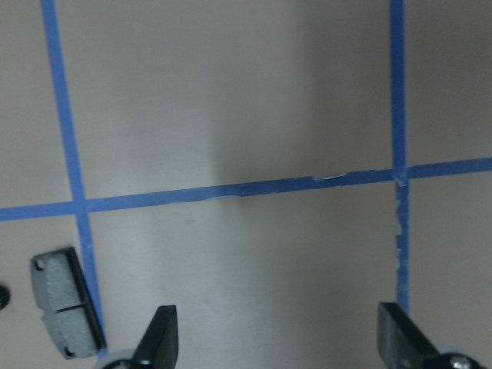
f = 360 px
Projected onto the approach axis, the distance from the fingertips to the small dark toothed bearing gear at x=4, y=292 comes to 4 inches.
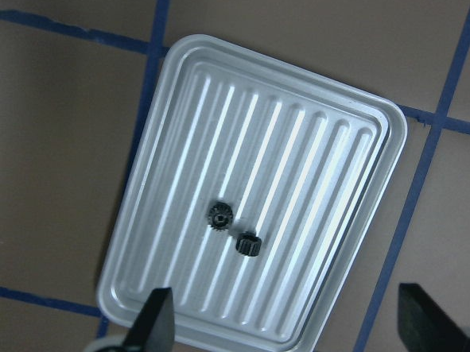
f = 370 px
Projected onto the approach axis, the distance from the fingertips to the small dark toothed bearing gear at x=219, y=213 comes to 6 inches.
